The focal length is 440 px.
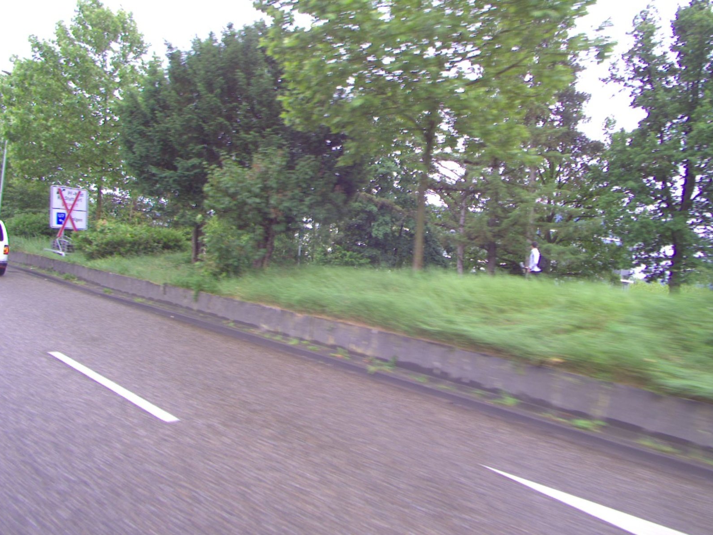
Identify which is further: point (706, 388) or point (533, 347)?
point (533, 347)

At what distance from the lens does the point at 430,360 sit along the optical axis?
6693 millimetres

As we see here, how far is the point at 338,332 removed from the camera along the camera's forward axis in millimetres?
7951

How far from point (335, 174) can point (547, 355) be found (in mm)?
9283

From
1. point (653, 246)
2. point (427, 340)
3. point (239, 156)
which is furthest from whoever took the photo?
point (653, 246)

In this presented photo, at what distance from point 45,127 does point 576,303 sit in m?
21.9

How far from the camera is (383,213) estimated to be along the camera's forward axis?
3128 centimetres

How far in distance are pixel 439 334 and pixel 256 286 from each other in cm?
467

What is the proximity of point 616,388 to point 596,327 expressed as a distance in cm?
128

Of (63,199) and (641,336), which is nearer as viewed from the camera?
(641,336)

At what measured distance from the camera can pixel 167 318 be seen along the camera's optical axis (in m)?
10.5

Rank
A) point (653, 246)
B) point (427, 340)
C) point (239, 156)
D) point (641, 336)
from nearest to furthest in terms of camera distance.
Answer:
point (641, 336), point (427, 340), point (239, 156), point (653, 246)

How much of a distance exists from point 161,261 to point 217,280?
216 inches

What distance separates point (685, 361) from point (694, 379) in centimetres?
39

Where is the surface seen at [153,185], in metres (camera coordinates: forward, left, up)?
(13.10, 5.84, 2.26)

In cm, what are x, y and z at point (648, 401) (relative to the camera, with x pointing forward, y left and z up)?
(484, -336, -148)

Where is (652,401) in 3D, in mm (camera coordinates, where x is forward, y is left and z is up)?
(4804, -3378, -1473)

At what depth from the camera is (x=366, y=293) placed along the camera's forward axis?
27.1 ft

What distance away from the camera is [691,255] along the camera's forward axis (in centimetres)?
2376

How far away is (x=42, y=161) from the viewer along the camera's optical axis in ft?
60.7

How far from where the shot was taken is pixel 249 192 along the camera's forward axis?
10.3 m

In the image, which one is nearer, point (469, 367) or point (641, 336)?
point (641, 336)

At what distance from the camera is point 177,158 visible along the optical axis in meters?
11.8
